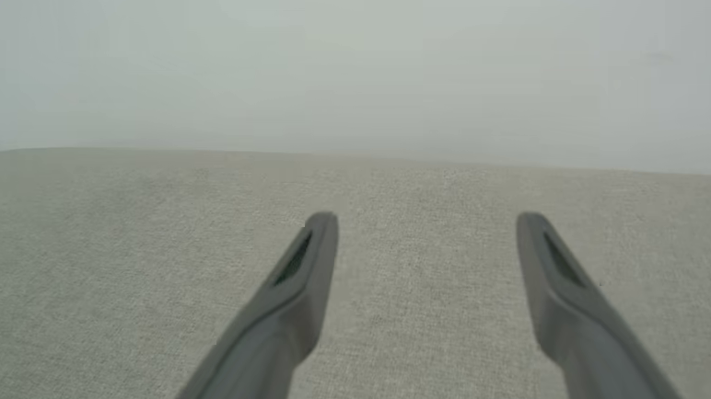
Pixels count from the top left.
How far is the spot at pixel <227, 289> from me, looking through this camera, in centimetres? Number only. 32.9
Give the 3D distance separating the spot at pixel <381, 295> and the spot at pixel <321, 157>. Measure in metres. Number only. 0.240
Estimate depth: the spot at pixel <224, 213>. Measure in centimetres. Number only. 42.0
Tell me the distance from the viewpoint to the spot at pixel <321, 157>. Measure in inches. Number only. 20.0
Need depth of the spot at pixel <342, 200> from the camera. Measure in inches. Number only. 16.2
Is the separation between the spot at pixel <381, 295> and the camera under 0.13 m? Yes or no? No.
